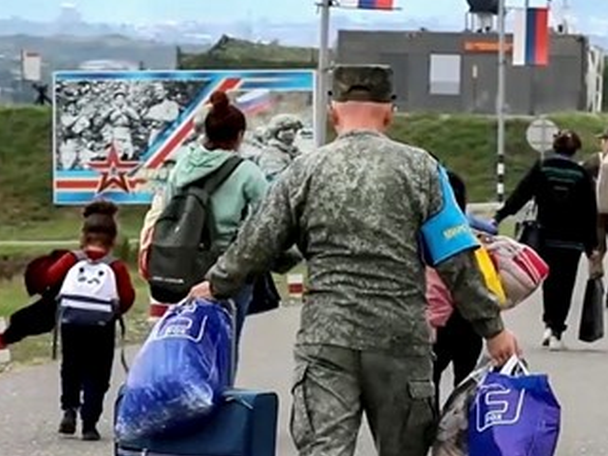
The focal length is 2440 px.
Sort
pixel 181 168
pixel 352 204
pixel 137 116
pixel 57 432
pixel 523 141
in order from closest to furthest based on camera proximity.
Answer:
pixel 352 204, pixel 181 168, pixel 57 432, pixel 137 116, pixel 523 141

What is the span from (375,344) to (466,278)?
412mm

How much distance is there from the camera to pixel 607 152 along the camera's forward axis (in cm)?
2470

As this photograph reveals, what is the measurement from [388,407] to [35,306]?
22.9 ft

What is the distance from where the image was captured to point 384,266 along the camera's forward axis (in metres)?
8.07

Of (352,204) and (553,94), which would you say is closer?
(352,204)

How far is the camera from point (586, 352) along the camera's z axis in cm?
2103

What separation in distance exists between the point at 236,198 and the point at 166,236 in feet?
1.27

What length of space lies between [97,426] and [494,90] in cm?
5983

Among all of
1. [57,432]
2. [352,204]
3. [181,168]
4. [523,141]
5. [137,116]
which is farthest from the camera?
[523,141]

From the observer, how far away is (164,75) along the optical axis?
1687 inches

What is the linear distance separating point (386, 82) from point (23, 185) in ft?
190

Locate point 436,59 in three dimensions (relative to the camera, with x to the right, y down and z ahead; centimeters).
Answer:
(403, -513, 7445)

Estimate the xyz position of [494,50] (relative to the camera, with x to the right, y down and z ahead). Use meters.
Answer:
(5.65, -5.26, 72.21)

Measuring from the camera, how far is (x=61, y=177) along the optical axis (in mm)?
43651

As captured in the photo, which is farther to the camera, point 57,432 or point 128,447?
point 57,432

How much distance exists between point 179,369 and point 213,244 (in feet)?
10.4

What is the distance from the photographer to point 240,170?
36.9 ft

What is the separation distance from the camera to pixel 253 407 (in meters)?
8.21

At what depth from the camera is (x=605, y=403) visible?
1681 cm

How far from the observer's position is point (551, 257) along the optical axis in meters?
19.8

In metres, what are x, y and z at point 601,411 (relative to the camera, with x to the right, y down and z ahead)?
(2.00, 1.23, 16.33)
